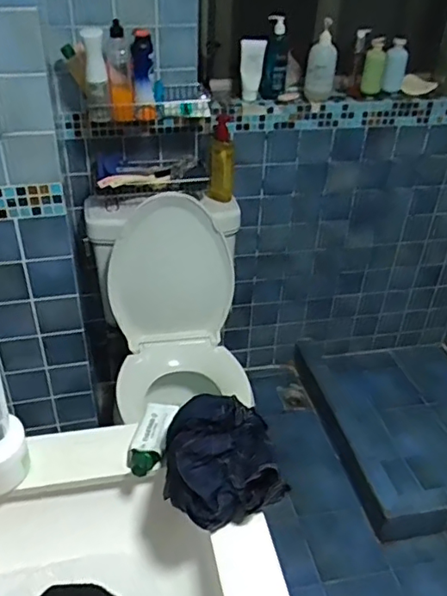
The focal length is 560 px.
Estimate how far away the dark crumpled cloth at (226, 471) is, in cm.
66.6
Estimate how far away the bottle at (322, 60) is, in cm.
153.7
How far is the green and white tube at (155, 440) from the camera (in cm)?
73.4
